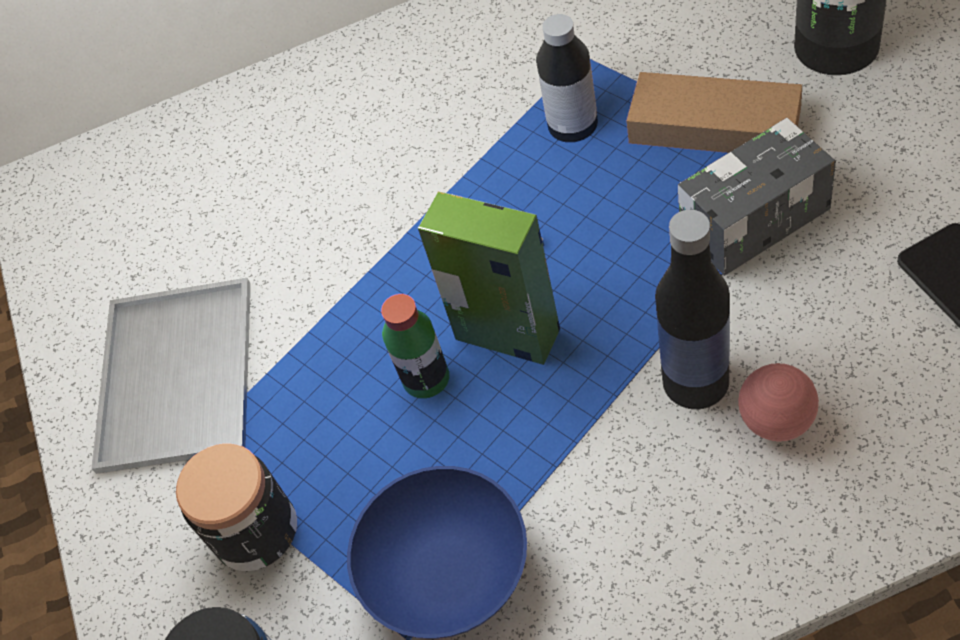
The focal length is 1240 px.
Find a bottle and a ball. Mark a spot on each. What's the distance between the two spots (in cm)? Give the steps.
Bottle: at (566, 81), depth: about 122.0 cm
Ball: at (778, 402), depth: about 102.3 cm
Gap in the image plane: about 34.4 cm
Depth gap = 122.0 - 102.3 = 19.7 cm
Total distance = sqrt(gap in the image plane^2 + depth gap^2) = sqrt(34.4^2 + 19.7^2) = 39.6 cm
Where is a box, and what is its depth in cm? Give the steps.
Location: (760, 193)
Edges: (735, 150), (788, 235)
Size in the image = sqrt((788 - 735)^2 + (235 - 150)^2) = 100 px
Actual size: about 9.7 cm
Depth = focal length * actual size / size in the image = 1240 * 9.7 / 100 = 120.3 cm
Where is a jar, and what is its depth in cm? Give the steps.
Location: (236, 507)
Edges: (193, 456), (279, 556)
Size in the image = sqrt((279 - 193)^2 + (556 - 456)^2) = 132 px
Actual size: about 11.7 cm
Depth = focal length * actual size / size in the image = 1240 * 11.7 / 132 = 109.9 cm
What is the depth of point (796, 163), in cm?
113.9
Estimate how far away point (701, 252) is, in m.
0.936
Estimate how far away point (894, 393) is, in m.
1.079
